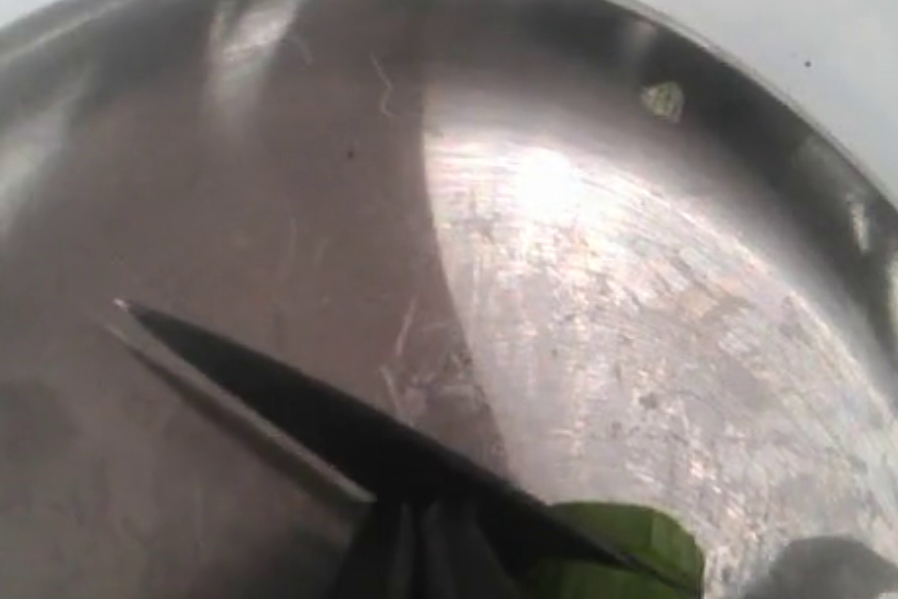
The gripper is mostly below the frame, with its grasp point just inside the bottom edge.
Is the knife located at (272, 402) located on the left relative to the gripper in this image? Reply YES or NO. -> YES
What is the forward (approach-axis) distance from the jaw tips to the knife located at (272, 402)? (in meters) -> 0.020 m
